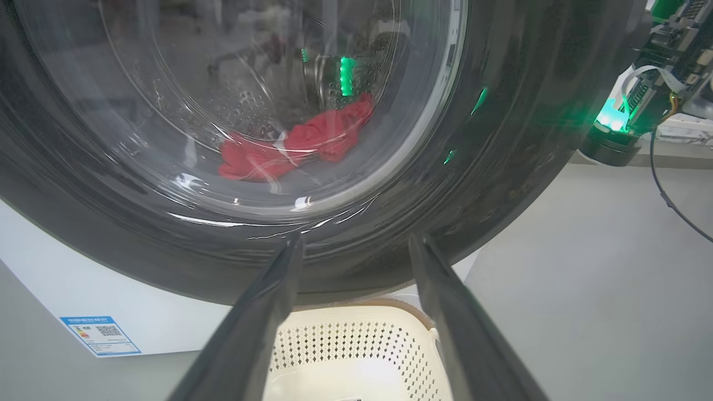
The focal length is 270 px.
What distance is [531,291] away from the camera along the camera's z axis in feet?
2.088

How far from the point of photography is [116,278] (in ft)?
1.032

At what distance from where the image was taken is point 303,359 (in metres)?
0.442

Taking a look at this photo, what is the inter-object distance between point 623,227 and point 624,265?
0.237 meters

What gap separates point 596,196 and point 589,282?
57.5cm

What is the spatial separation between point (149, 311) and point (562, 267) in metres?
0.906

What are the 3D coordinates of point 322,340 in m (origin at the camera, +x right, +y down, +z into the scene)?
(-0.057, 0.200, 0.432)

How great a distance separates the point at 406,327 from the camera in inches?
16.07

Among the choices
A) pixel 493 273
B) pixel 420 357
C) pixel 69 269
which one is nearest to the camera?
pixel 69 269

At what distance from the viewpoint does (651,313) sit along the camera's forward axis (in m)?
0.600

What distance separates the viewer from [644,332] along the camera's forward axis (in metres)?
0.557

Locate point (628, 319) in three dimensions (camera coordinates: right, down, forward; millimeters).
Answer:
(617, 236, 585)

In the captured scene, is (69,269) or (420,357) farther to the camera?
(420,357)

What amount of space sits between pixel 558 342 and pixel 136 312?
0.739 m

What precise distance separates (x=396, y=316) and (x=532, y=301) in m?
0.400

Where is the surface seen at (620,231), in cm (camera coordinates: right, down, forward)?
(87.3, 5.1, 86.3)

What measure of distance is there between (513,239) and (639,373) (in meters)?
0.397

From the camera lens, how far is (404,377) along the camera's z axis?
43.5 cm

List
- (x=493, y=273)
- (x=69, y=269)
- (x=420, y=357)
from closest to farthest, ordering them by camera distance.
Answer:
(x=69, y=269) → (x=420, y=357) → (x=493, y=273)

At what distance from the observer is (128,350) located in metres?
0.411

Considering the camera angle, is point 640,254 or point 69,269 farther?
point 640,254

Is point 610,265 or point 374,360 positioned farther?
point 610,265

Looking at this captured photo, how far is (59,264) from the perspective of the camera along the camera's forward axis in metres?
0.290
